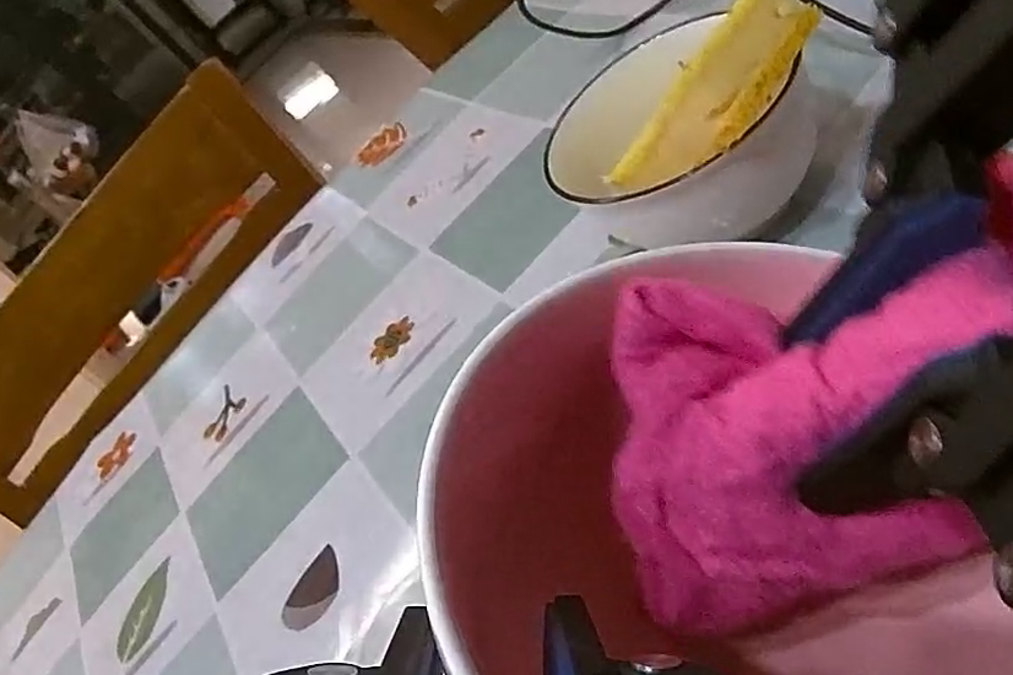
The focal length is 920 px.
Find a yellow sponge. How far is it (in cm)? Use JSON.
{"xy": [730, 82], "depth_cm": 28.7}
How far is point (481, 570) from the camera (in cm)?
15.6
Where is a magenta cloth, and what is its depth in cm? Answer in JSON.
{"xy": [730, 415], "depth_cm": 16.7}
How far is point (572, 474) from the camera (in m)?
0.18
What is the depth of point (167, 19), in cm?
444.7
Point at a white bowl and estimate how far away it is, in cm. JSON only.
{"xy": [722, 199], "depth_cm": 31.6}
